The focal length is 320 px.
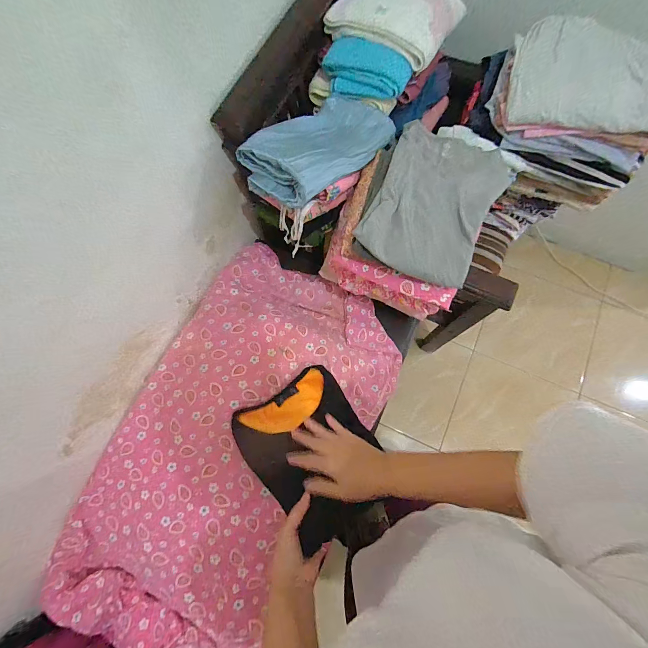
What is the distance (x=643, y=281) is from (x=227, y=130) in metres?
1.850

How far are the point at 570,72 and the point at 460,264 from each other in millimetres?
414

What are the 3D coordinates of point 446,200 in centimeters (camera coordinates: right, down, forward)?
(22.1, -22.2, 57.9)

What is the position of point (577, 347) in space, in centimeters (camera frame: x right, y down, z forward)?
(104.6, 9.8, 132.0)

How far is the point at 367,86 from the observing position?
658 millimetres

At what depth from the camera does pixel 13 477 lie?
20.80 inches

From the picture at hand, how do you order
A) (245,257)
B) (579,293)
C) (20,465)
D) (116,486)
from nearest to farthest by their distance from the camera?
(20,465)
(116,486)
(245,257)
(579,293)

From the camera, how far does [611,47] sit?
55.7 cm

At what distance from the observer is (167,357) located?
0.714 metres

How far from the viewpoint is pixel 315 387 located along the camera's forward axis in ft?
2.020

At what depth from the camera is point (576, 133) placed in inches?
23.48

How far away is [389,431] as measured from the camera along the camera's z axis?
1143 millimetres

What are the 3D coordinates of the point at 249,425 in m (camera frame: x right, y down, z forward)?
(-0.138, 0.188, 0.594)

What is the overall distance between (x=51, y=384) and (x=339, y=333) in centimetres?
55.9

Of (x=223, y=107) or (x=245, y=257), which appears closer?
(x=223, y=107)

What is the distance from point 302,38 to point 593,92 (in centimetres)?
54.3

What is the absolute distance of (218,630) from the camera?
0.576 m

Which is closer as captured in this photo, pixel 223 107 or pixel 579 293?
pixel 223 107

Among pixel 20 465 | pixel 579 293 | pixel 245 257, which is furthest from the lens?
pixel 579 293

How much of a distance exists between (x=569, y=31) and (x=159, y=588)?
51.48 inches

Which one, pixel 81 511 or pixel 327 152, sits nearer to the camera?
pixel 327 152

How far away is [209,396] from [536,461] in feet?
1.853

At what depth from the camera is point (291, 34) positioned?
1.988ft
